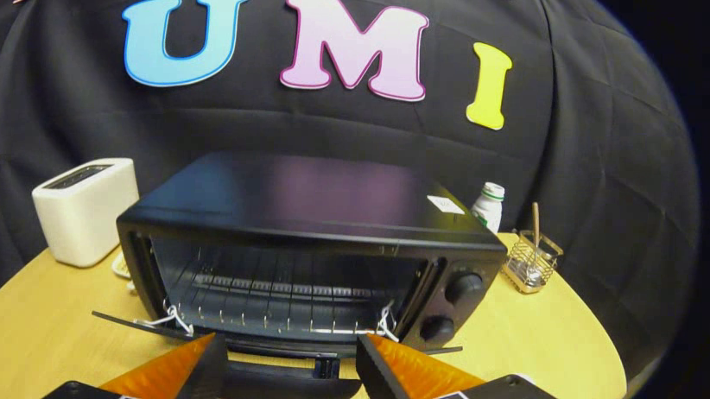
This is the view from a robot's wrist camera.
**Question:** The black metal toaster oven at (309, 247) vs the point at (493, 190): is the first one farther from the camera?
**Answer:** no

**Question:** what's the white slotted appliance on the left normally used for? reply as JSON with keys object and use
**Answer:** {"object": "toaster", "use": "toasting slices of bread"}

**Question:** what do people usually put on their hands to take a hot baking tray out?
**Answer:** oven mitts

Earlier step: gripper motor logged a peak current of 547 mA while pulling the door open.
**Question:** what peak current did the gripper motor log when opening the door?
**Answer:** 547 mA

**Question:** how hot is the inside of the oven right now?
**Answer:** Can't tell the oven's temperature from a photo.

**Question:** From where this photo was taken, how far away is the surface at (430, 124), in meters?
**Answer:** 0.721

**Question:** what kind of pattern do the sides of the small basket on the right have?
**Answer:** open wire lattice

**Question:** Camera-to-surface at (107, 326) range, in meters?
**Answer:** 0.226

